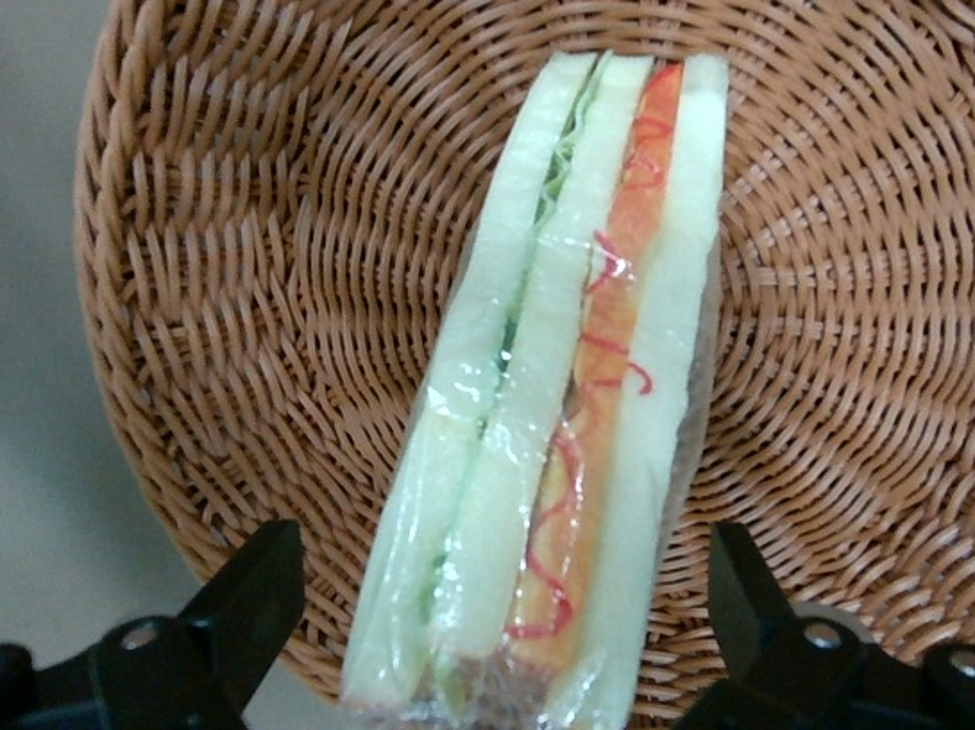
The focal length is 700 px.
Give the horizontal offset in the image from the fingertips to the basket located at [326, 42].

Left by 5.6 centimeters

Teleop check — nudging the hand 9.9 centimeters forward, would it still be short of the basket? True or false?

False

